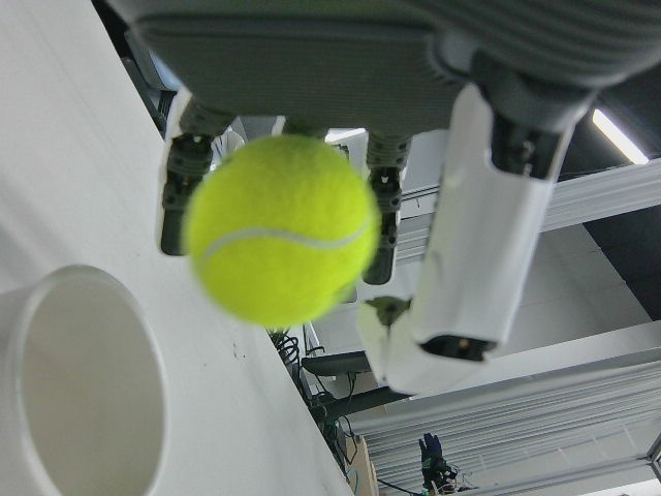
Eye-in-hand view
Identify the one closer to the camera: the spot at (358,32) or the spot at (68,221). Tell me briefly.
Should be the spot at (358,32).
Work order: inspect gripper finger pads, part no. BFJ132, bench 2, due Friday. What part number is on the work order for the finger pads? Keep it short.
Part no. BFJ132
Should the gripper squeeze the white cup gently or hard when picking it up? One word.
Gently
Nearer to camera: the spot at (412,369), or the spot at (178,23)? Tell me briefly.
The spot at (178,23), I think.
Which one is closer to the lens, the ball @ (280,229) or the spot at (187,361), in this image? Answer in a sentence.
I'd say the ball @ (280,229).
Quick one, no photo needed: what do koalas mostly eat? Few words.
Eucalyptus leaves
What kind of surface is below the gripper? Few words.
A white tabletop
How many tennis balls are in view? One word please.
One
